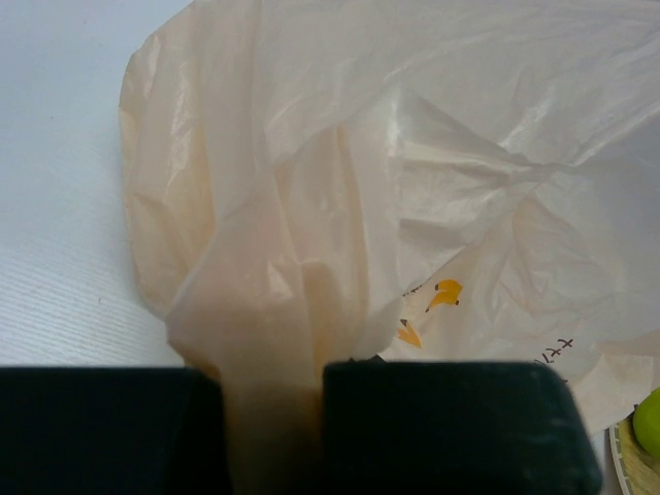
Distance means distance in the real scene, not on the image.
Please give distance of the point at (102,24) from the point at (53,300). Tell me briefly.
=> Best guess: 229 millimetres.
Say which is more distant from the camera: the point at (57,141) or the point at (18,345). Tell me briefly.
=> The point at (57,141) is the farther one.
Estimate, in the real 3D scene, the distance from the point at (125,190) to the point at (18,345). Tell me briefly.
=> Roughly 121 millimetres in a straight line.
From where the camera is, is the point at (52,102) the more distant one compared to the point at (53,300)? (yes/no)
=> Yes
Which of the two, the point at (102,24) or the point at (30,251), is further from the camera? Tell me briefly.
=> The point at (102,24) lies farther out.
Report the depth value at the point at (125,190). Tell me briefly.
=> Roughly 289 millimetres from the viewpoint.
